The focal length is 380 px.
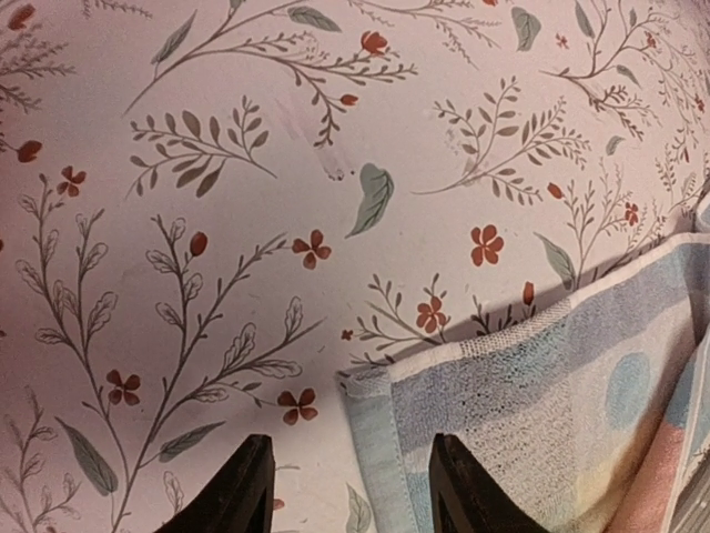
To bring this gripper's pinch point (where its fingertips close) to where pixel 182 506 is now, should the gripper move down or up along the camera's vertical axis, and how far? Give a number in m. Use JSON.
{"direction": "down", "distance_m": 0.040}

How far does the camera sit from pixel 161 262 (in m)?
0.116

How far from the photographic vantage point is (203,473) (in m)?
0.114

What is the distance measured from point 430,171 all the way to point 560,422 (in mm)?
131

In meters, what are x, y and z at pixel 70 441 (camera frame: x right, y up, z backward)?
(-0.105, -0.067, -0.103)

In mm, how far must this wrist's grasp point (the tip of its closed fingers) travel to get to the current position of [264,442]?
24

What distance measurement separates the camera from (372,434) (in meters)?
0.129

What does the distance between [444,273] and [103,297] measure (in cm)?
12.3

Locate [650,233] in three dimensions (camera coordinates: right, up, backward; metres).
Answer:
(0.173, 0.016, -0.171)

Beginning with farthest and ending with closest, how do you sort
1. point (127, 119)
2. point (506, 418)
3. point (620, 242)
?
point (620, 242) > point (506, 418) > point (127, 119)

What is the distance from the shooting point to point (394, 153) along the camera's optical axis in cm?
13.6

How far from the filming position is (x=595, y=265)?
0.158 m

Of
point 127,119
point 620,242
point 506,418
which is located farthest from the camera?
point 620,242

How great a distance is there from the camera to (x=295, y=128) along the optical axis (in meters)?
0.128

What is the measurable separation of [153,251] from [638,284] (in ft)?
0.753

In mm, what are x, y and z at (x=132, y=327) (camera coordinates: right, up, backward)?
(-74, -22, -112)

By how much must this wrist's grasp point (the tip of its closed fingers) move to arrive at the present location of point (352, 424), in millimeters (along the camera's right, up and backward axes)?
(0, -7, -34)

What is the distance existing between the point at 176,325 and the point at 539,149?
16.5 centimetres

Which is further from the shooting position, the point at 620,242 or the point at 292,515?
the point at 620,242

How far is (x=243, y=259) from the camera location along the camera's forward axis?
4.81 inches

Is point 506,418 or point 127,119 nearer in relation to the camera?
point 127,119

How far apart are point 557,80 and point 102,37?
0.692ft

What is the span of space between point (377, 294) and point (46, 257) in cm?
12.2

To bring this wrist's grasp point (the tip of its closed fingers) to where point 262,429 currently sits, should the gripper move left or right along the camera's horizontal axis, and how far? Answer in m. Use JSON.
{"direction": "left", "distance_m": 0.031}

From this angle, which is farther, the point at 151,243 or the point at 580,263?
the point at 580,263

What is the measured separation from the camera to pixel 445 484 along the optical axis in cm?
8.3

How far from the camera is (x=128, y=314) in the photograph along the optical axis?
0.112m
